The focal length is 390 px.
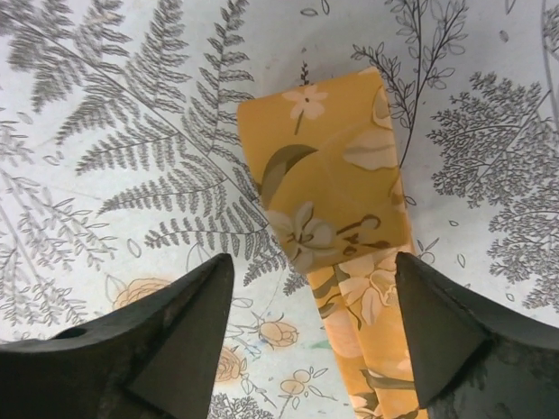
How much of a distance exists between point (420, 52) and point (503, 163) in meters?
0.053

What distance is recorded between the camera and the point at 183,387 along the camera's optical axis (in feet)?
0.317

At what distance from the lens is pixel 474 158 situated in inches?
5.51

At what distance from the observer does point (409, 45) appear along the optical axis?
0.125m

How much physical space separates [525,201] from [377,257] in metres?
0.063

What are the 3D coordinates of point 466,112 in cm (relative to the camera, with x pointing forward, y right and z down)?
(13.3, 6.6, -3.5)

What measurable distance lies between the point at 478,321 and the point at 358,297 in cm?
9.0

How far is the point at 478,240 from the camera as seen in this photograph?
15.6 centimetres

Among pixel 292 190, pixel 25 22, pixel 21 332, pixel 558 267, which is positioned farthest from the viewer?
pixel 21 332

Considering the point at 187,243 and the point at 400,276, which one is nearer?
the point at 400,276

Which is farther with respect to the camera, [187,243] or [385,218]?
[187,243]

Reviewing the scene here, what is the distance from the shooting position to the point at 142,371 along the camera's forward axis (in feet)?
0.247

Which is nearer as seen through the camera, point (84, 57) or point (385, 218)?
point (385, 218)

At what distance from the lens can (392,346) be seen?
0.179 meters

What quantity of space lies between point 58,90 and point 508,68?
6.16 inches

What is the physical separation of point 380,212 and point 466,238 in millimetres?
71

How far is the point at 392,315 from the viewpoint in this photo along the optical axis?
170 millimetres

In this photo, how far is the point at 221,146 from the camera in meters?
0.148

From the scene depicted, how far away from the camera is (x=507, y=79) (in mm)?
126

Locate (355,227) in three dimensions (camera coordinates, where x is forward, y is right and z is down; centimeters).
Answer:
(11.1, 2.2, 0.5)

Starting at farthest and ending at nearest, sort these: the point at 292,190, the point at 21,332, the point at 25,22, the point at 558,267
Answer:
the point at 21,332, the point at 558,267, the point at 25,22, the point at 292,190

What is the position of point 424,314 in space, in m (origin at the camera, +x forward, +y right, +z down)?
(0.105, 0.040, 0.029)
